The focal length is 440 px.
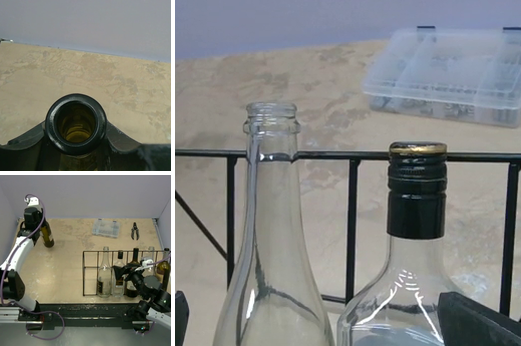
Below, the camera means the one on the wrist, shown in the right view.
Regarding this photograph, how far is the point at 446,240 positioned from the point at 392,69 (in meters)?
0.264

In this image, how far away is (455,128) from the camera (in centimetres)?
54.1

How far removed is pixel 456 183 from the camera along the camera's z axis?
1.588 feet

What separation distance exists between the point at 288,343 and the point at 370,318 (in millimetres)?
53

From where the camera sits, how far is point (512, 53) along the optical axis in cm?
54.8

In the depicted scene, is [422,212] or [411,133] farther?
[411,133]

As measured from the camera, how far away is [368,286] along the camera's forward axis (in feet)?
0.776

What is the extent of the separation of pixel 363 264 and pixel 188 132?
0.398m

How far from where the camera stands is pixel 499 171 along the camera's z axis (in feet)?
1.578

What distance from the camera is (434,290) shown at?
21.6 centimetres

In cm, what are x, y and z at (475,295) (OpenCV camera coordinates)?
(11.3, 11.0, 39.3)

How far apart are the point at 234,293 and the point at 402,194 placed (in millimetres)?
114

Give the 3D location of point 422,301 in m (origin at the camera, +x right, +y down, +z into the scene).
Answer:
(0.036, 0.063, 0.213)

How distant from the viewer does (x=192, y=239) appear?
0.524 metres

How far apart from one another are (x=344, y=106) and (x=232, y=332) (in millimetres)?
431

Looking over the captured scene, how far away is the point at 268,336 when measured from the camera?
23.5cm

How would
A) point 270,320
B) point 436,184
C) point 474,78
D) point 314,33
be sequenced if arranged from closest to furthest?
point 436,184 < point 270,320 < point 474,78 < point 314,33

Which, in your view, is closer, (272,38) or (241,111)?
(241,111)

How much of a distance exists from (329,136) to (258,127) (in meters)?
0.352

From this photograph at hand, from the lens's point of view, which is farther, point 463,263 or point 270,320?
point 463,263

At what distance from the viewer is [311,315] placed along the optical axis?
24.7 cm

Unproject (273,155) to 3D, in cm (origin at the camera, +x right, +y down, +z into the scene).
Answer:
(-4.1, -0.9, 23.9)

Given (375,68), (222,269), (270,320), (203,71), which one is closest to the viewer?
(270,320)
